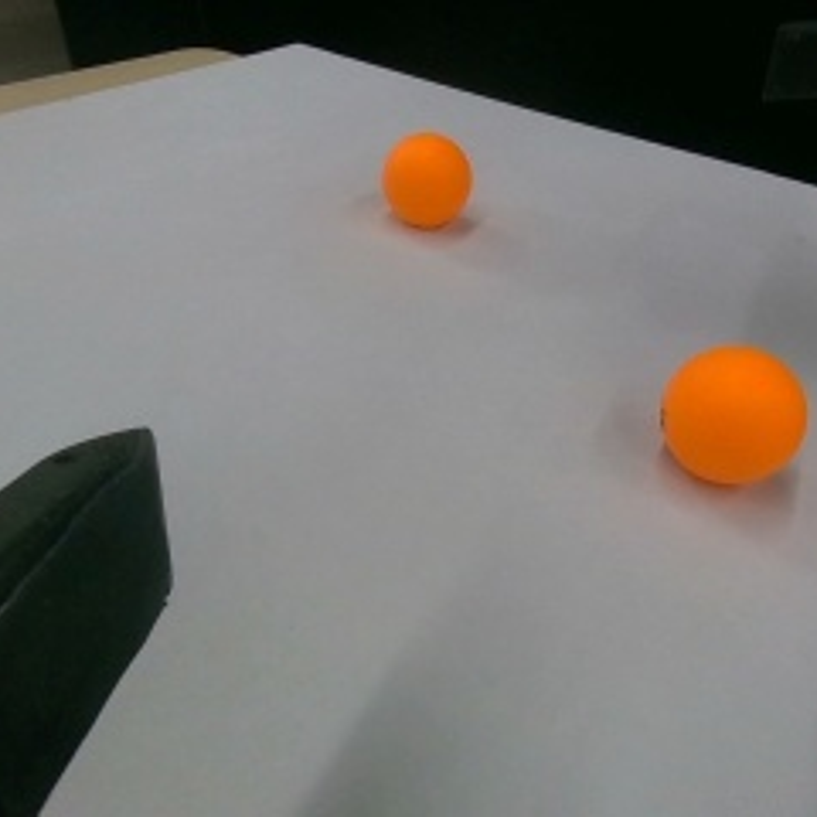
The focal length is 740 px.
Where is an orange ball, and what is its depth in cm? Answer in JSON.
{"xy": [733, 410], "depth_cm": 20.0}
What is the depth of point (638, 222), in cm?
36.7
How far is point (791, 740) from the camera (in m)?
0.163
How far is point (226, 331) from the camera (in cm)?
25.6
